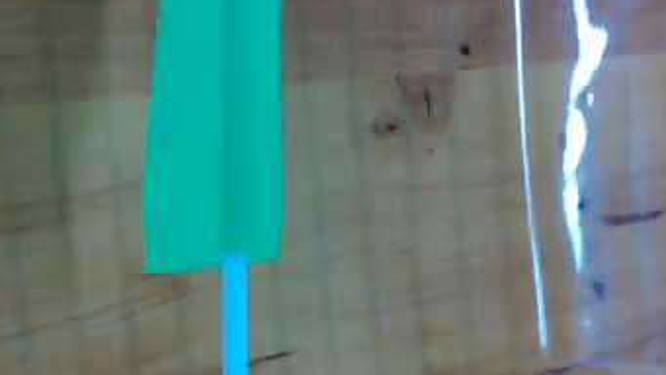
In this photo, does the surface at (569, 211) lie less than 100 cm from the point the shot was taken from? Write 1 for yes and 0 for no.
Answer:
1
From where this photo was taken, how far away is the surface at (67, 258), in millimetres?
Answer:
655 mm
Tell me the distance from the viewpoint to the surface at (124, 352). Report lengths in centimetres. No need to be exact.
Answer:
67 cm
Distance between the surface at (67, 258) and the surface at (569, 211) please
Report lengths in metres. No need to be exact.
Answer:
0.42 m
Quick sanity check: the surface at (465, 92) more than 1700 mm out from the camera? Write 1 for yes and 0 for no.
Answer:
0
